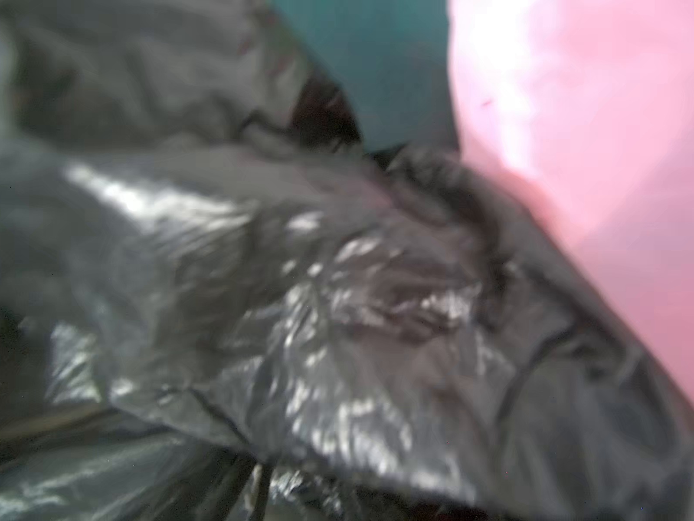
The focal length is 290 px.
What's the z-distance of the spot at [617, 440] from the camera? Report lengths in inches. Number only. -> 3.9
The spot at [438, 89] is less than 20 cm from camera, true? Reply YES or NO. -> YES
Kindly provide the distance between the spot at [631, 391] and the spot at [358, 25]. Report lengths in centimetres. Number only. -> 19.2
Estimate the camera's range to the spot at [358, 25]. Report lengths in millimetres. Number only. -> 148
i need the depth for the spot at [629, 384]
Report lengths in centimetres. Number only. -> 10.2
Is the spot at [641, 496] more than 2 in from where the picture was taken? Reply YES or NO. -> YES
